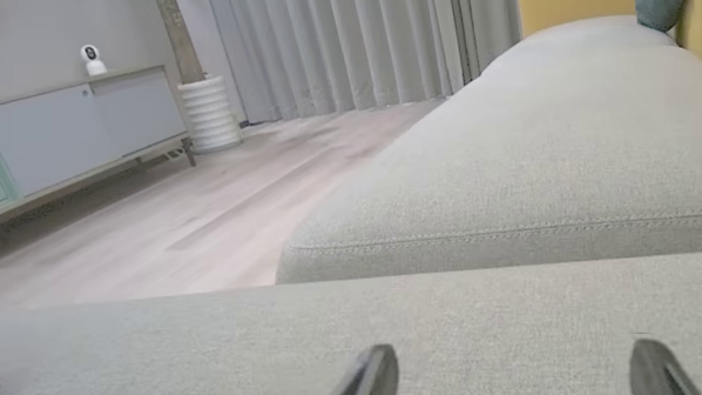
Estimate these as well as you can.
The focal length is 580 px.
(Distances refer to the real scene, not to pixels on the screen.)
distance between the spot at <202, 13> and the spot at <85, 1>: 91 centimeters
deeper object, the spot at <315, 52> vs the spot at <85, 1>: the spot at <315, 52>
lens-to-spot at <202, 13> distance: 418 centimeters
